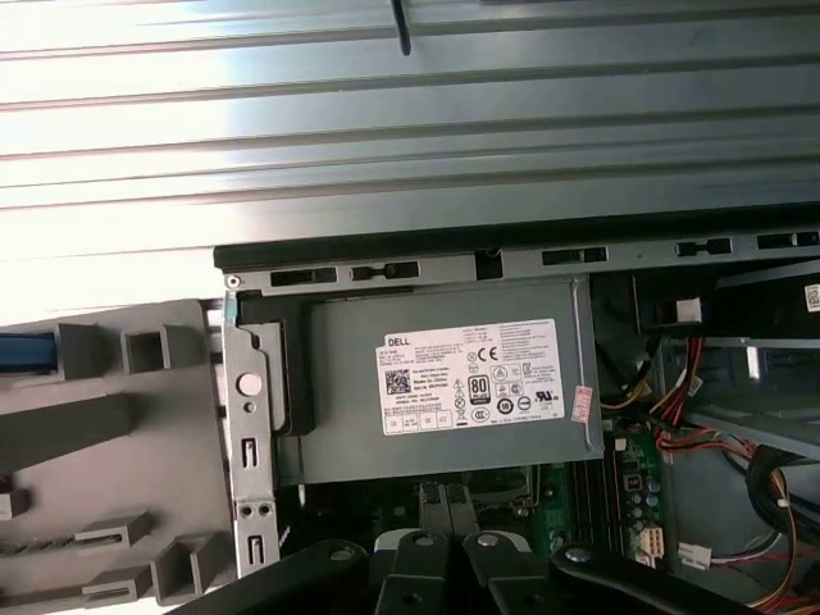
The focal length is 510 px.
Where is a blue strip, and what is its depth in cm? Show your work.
Position in the image: (26, 352)
Opposite edges: (29, 333), (29, 373)
Apparent span = 373 - 333 = 40 px
Real span: about 2.5 cm
Distance from the camera = focal length * real span / apparent span = 510 * 2.5 / 40 = 31.9 cm
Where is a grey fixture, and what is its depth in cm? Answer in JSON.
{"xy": [117, 424], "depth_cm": 35.0}
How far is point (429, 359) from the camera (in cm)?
21.6
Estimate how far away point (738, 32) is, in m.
0.39
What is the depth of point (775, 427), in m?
0.27
